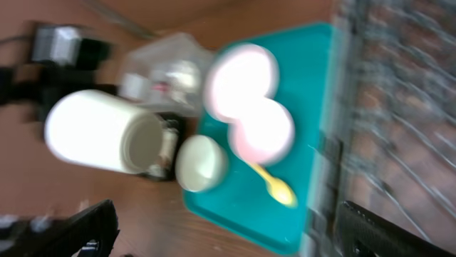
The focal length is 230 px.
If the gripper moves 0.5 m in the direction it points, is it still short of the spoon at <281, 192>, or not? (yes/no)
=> no
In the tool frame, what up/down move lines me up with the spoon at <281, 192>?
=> 0.195 m down
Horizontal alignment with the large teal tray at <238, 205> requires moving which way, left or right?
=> right
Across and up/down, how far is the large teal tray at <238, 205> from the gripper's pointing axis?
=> 0.023 m right, then 0.260 m down
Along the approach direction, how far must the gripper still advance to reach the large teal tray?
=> 0.280 m
